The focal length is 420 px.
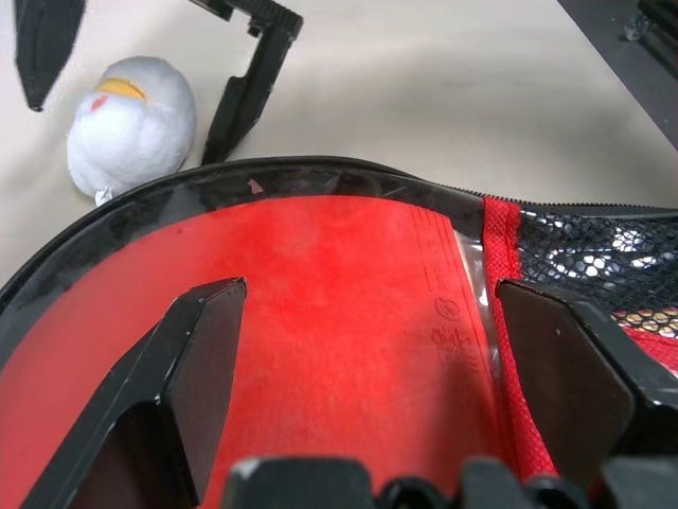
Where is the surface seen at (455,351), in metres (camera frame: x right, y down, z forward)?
(0.034, 0.026, 0.120)

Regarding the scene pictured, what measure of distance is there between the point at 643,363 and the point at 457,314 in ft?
0.22

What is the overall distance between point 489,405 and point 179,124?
163mm

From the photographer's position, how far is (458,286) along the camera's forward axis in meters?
0.13

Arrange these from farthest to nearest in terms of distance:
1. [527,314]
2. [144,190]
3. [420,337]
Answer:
1. [144,190]
2. [420,337]
3. [527,314]

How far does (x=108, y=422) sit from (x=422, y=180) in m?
0.13

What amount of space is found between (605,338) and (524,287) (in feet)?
0.09

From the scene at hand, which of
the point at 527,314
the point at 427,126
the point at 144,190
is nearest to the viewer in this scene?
the point at 527,314

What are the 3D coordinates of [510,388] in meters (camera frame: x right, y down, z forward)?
(0.045, 0.033, 0.107)

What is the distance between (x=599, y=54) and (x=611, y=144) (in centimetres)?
8.8

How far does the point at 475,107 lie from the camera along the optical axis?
0.692 feet

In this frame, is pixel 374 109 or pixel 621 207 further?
pixel 374 109

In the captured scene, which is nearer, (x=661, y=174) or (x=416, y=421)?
(x=416, y=421)

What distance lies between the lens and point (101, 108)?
0.16 meters

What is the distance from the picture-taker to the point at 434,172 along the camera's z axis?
7.17 inches

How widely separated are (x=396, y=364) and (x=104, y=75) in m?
0.17

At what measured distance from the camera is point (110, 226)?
15.4 centimetres

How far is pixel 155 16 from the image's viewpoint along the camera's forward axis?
0.30m

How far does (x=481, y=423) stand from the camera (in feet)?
0.35

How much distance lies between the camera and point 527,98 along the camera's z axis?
0.701 ft

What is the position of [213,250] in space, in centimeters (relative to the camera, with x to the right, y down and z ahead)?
(-4.4, -0.4, 15.1)

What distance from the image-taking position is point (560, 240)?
0.430ft
